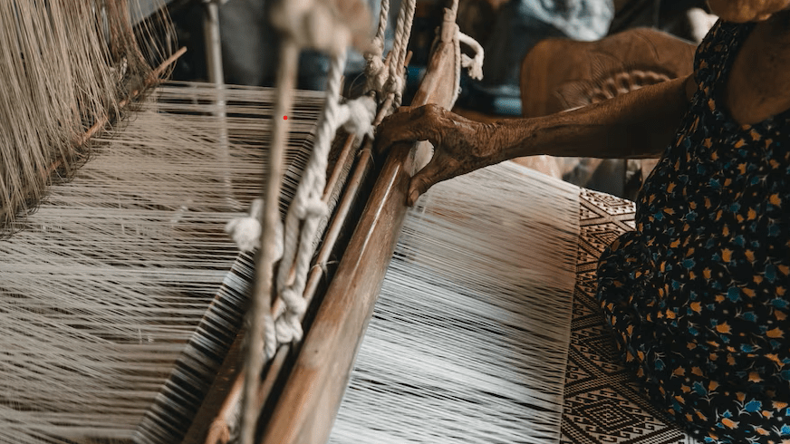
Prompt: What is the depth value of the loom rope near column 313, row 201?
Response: The distance between the lens and the loom rope near column 313, row 201 is 110 centimeters.

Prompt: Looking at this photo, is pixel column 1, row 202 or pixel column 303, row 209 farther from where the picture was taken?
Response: Measured from the camera, the farther of pixel column 1, row 202 and pixel column 303, row 209 is pixel column 1, row 202.

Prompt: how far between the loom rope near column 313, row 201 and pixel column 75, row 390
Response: In the real scene, the loom rope near column 313, row 201 and pixel column 75, row 390 are separated by 42 centimeters, point to point.

